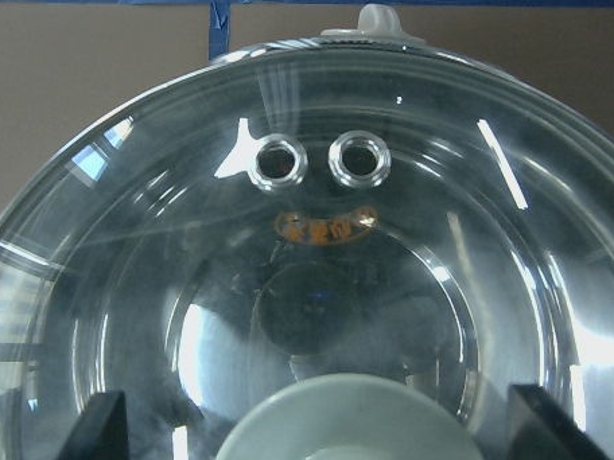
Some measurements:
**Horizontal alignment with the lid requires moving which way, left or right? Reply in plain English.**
In this image, the lid sits on the gripper's right.

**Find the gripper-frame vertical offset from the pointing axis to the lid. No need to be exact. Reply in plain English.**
The TCP, moving up or down in the tool frame to center on the lid, needs to go 0.03 m up.

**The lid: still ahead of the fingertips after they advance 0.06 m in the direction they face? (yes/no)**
Yes.

